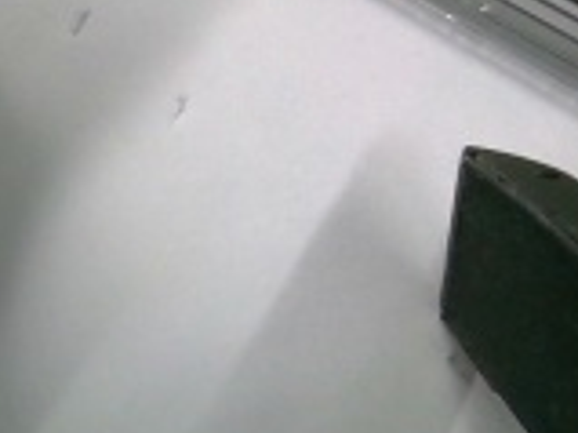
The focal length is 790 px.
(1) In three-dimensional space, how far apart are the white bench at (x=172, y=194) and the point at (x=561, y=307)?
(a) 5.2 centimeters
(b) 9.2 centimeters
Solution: (a) 5.2 centimeters
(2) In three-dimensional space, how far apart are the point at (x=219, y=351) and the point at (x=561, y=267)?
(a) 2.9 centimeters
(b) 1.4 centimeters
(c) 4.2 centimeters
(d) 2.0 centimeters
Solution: (c) 4.2 centimeters
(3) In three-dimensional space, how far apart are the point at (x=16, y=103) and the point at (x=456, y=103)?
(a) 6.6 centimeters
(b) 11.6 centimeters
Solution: (a) 6.6 centimeters
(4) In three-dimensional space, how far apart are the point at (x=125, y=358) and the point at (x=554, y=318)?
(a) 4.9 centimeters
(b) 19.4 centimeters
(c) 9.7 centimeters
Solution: (a) 4.9 centimeters
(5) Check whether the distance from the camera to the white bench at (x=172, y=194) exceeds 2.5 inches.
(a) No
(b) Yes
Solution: (b) Yes
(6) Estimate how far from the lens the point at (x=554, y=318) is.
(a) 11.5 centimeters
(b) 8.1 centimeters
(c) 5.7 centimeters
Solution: (b) 8.1 centimeters
